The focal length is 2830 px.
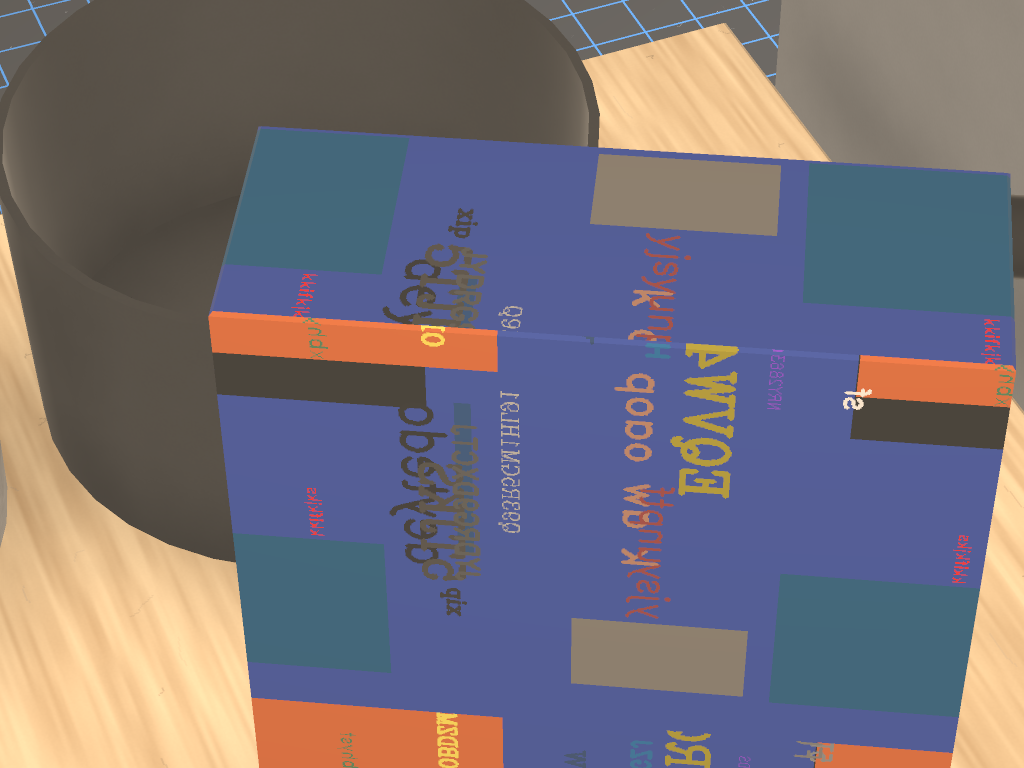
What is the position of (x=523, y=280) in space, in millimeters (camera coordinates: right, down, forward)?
(2, -21, 566)

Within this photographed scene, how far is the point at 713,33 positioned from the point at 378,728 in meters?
0.40

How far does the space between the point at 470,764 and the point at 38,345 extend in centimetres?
21.6

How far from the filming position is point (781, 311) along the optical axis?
55.9cm

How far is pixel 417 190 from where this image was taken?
0.59 m

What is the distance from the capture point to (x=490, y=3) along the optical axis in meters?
0.84

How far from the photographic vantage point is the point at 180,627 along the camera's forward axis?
78.6cm

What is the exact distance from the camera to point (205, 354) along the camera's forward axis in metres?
0.74

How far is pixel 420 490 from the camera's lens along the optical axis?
0.59m

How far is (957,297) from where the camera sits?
56.2cm

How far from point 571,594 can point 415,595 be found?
1.34 inches

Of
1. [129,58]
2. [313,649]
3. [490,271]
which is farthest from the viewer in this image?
[129,58]

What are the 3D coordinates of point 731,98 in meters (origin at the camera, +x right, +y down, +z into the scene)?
(0.074, -0.096, 0.949)

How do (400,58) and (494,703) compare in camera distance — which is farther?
(400,58)

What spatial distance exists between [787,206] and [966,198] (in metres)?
0.04

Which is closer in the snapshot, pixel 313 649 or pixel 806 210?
pixel 806 210

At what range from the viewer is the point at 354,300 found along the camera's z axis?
562 mm

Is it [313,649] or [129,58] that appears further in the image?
[129,58]

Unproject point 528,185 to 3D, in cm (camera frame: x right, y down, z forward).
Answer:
(0.3, -4.1, 58.7)

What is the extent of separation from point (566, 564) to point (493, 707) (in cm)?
5.3

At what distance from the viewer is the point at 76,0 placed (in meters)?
2.07

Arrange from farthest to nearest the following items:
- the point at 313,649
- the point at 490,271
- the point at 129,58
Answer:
the point at 129,58 → the point at 313,649 → the point at 490,271

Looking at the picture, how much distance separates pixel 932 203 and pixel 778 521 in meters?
0.07
